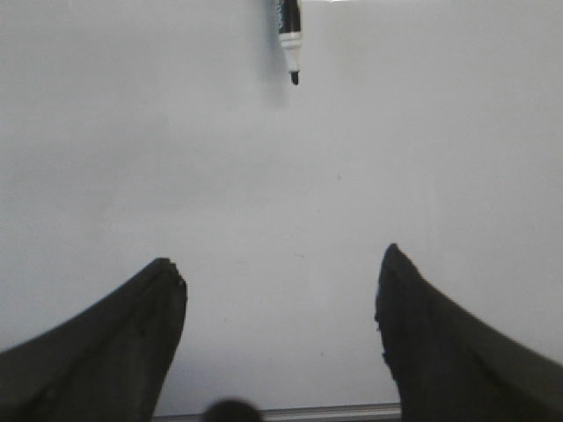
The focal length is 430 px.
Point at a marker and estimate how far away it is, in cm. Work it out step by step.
Pixel: (292, 39)
Opposite edges: (279, 42), (301, 41)
Size in pixels = √((301 − 279)² + (42 − 41)²) = 22 px
Physical size ≈ 1.4 cm
Distance from the camera = focal length × physical size / size in pixels = 430 × 1.4 / 22 = 27.4 cm
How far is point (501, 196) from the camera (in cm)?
33.1
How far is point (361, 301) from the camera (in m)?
0.361
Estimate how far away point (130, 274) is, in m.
0.342
